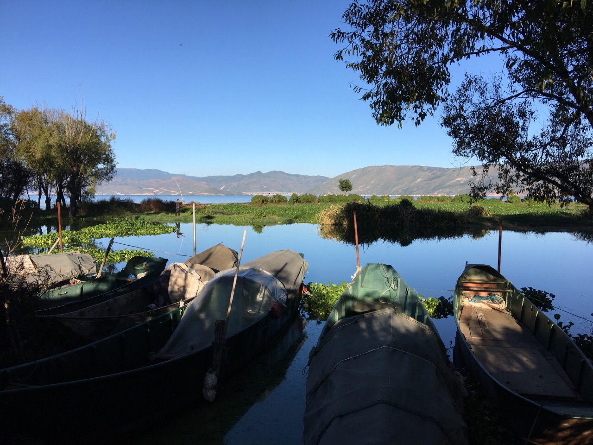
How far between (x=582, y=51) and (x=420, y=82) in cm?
301

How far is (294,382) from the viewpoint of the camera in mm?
8211

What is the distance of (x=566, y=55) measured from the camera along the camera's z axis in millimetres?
8297

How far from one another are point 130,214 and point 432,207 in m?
35.2

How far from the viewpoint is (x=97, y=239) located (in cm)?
2655

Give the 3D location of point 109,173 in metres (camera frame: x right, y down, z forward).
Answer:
(-21.19, -5.54, 44.41)

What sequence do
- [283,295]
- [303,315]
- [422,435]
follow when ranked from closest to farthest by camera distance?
1. [422,435]
2. [283,295]
3. [303,315]

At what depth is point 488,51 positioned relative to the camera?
863 centimetres

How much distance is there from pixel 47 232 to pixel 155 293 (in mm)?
23857

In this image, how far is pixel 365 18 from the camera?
9.31 metres

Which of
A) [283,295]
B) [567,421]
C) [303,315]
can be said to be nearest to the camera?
[567,421]

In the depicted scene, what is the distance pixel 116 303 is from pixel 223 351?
439 cm

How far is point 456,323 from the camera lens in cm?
852

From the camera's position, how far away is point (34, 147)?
37906 millimetres

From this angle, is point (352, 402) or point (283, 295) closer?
point (352, 402)

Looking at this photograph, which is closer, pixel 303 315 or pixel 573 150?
pixel 573 150

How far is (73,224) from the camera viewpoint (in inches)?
1400

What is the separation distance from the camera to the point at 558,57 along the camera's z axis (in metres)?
7.59

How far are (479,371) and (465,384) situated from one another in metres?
0.59

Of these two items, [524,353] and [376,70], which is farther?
[376,70]

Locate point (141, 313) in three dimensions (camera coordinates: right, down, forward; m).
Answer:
(-3.61, 2.11, 9.11)

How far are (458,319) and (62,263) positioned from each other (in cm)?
1304

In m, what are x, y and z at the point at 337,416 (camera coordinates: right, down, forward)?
(0.47, 2.24, 4.53)
